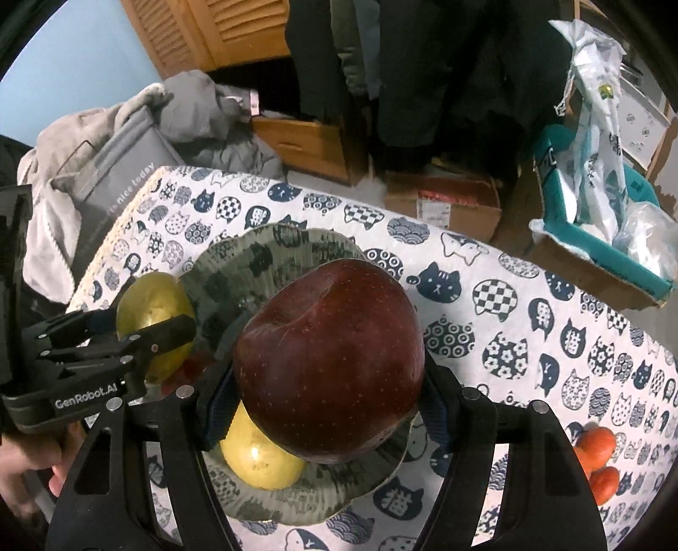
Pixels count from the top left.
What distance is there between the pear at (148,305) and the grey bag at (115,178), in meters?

Around 0.388 meters.

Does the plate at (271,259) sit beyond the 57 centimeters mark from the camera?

No

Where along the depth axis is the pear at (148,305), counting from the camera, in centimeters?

It's about 14.1 centimeters away.

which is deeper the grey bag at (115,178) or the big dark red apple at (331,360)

The grey bag, it's more distant.

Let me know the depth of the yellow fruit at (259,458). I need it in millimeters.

It's about 133 millimeters away.

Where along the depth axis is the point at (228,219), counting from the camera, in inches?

Its depth is about 12.0 inches.

